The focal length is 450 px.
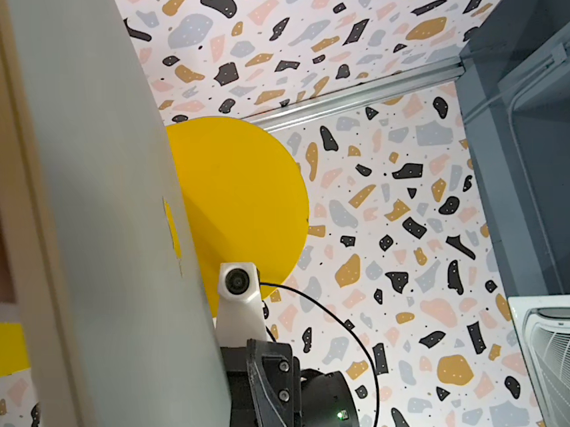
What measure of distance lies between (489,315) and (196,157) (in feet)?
2.00

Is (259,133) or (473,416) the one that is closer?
(259,133)

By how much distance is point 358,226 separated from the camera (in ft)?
2.68

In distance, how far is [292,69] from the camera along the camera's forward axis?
2.274ft

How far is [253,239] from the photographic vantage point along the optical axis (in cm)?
44.4

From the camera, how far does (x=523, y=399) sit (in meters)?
0.81

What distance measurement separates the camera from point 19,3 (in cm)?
7.6

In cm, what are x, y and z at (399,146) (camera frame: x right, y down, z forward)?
(19.3, -10.7, 83.2)

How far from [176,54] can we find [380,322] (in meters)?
0.53

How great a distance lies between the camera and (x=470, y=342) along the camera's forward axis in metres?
0.81

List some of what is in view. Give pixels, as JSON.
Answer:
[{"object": "laptop lid", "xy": [121, 238]}]

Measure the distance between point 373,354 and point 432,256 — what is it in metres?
0.19

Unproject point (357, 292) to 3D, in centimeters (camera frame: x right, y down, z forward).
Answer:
(12.0, 13.3, 80.7)

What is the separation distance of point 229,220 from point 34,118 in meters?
0.38

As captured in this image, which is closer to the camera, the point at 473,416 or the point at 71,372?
the point at 71,372

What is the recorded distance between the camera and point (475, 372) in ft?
2.65

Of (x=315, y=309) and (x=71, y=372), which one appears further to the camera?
(x=315, y=309)

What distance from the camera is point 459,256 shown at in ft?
2.71
